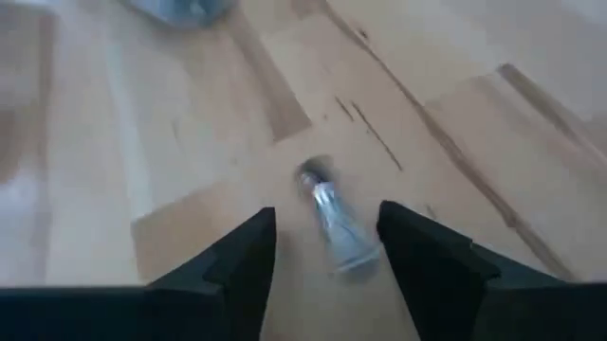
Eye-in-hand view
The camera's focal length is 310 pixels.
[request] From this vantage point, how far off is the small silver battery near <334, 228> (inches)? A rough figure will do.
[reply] 4 inches
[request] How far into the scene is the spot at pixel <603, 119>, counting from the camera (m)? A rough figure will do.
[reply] 0.11 meters
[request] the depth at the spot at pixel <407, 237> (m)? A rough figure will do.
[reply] 0.08 meters
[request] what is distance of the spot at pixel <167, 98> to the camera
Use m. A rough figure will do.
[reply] 0.15 meters
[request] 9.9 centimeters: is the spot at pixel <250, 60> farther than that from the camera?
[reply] Yes
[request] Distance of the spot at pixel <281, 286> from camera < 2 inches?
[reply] No
